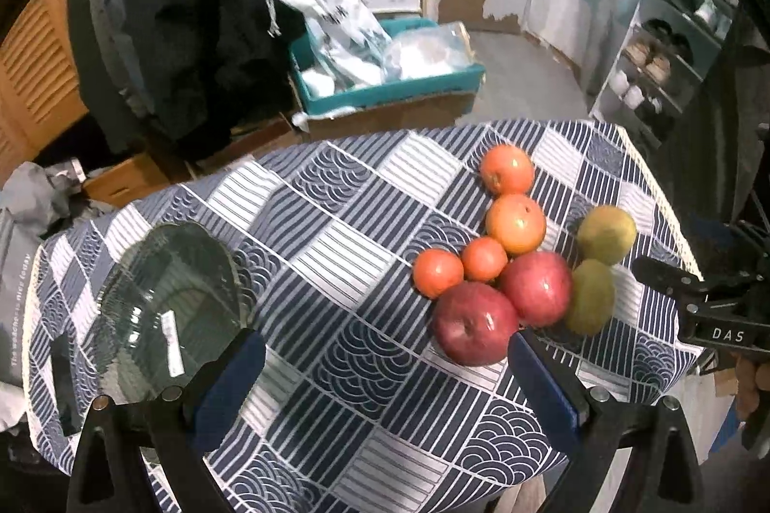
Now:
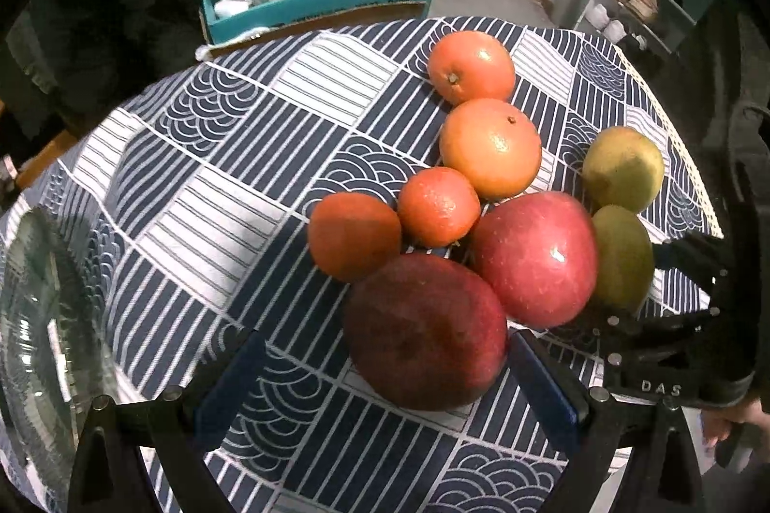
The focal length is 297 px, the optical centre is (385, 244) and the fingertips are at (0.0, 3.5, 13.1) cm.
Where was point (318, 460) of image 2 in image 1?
[404, 406]
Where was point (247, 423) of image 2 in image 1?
[363, 380]
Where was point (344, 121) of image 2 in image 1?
[427, 201]
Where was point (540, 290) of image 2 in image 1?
[536, 303]
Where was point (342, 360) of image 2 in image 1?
[424, 344]
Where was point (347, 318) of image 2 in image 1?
[430, 318]
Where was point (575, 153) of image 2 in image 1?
[575, 224]
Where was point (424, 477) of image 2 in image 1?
[469, 420]
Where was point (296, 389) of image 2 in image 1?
[395, 360]
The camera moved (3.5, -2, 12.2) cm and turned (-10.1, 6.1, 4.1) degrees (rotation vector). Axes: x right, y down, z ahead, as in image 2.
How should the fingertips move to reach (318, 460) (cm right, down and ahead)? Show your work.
Match in image 1: (404, 406)
Lens distortion: too large to triangulate
Estimated depth: about 12.5 cm
Right of the camera: about -3.5 cm
Down from the camera: about 11.5 cm
From the fingertips = (right, down, depth) - fingertips = (-3.5, 11.5, 12.5) - (0.0, 3.5, 13.1) = (-3.5, 8.0, -0.6) cm
Between the fingers? no
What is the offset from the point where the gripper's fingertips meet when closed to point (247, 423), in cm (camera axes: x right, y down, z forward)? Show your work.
Match in image 1: (363, 380)
Lens distortion: too large to triangulate
Estimated depth: about 12.5 cm
Right of the camera: about -7.3 cm
Down from the camera: about 9.6 cm
From the fingertips = (right, down, depth) - fingertips = (-7.3, 9.6, 12.5) - (0.0, 3.5, 13.1) = (-7.3, 6.1, -0.6) cm
Between the fingers? no
